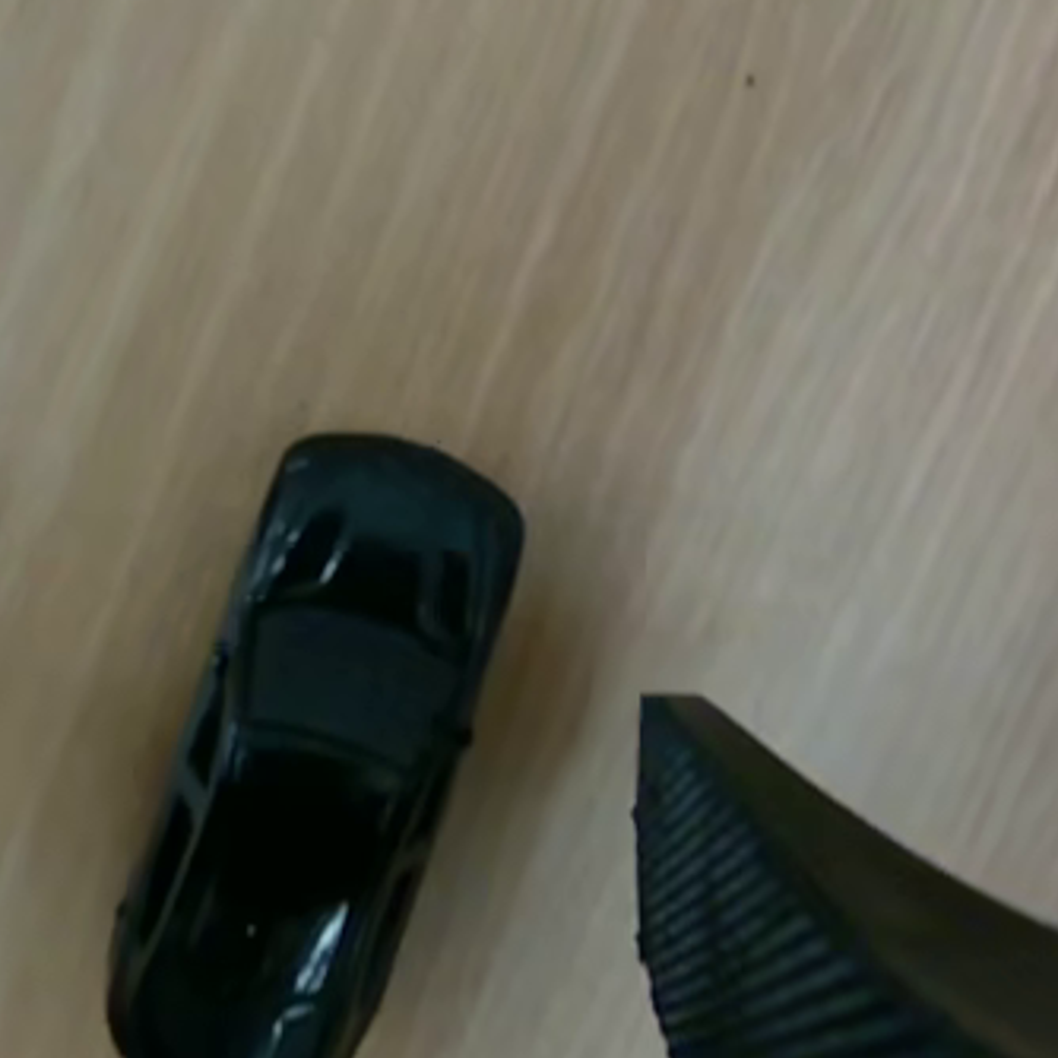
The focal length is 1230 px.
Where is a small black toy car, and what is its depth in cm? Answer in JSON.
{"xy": [318, 777], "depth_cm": 11.8}
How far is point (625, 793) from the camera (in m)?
0.143
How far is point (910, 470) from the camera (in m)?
0.145
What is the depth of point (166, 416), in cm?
13.9
